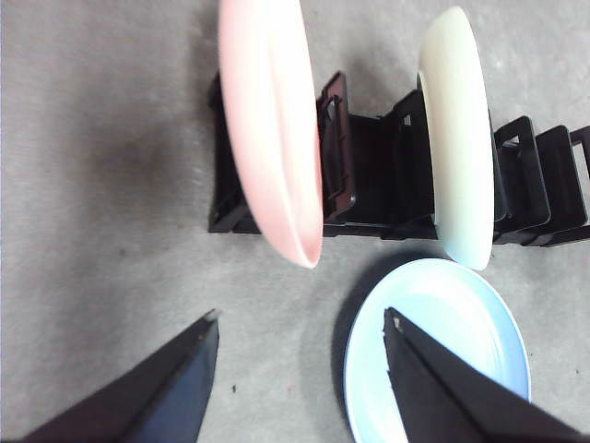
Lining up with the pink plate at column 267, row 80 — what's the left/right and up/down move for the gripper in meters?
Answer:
That's 0.02 metres left and 0.06 metres up.
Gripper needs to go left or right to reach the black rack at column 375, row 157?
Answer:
Going by the photo, right.
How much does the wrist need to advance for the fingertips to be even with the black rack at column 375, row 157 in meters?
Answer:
0.29 metres ahead.
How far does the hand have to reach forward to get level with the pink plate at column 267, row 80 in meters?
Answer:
Close to 0.09 metres.
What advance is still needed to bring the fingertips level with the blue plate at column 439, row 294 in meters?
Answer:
Estimated 0.24 metres.
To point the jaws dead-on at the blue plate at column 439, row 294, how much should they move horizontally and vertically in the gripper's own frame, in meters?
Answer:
You'd move 0.13 metres right and 0.13 metres down.
